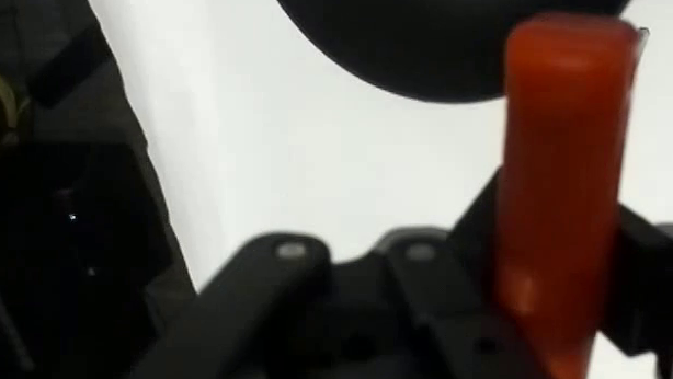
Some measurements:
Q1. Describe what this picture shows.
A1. A black gripper is in front of a bright white surface, with an upright red-orange object at the right, part of a round black object at the top and a dark area on the left.

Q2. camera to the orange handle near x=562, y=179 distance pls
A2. 5.1 in

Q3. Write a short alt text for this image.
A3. Close-up of a red-orange object by a black gripper over a white surface.

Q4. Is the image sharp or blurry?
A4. Rather blurry

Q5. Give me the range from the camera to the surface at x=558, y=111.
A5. 4.9 in

